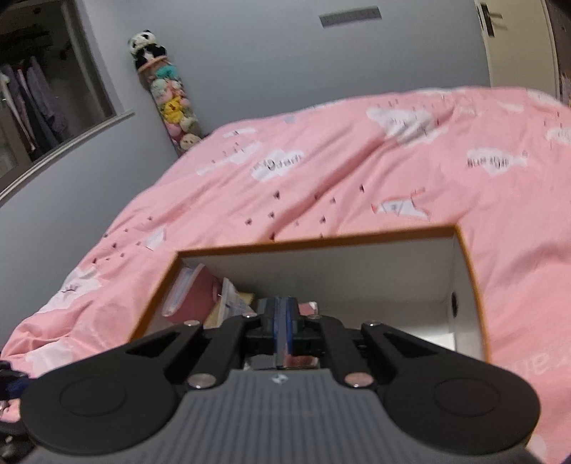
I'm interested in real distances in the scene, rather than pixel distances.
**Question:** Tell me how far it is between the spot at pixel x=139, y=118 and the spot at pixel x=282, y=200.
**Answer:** The distance is about 74 in.

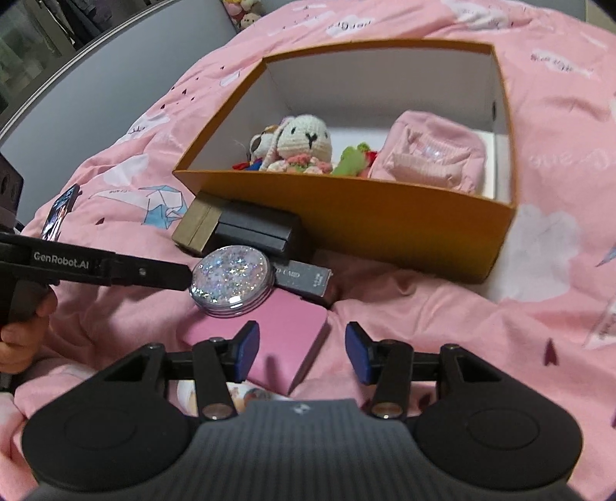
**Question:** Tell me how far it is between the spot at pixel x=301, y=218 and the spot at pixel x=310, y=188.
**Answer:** The distance is about 2 in.

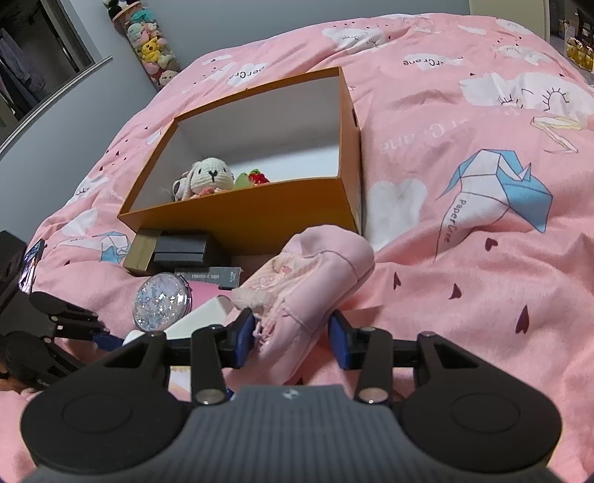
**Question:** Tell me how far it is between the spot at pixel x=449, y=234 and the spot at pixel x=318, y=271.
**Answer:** The distance is about 5 in.

